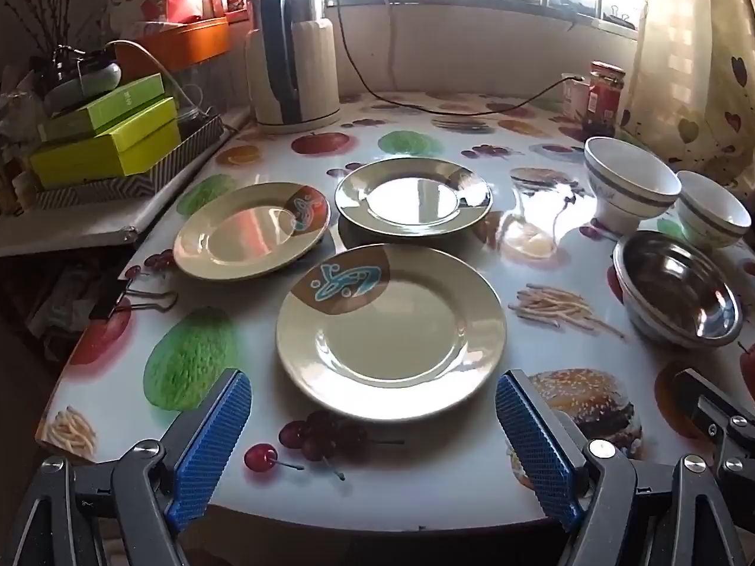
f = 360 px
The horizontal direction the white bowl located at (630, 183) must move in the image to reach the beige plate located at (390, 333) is left.
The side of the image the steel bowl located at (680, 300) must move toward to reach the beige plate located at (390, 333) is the left.
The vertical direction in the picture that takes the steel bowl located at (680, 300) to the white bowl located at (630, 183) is up.
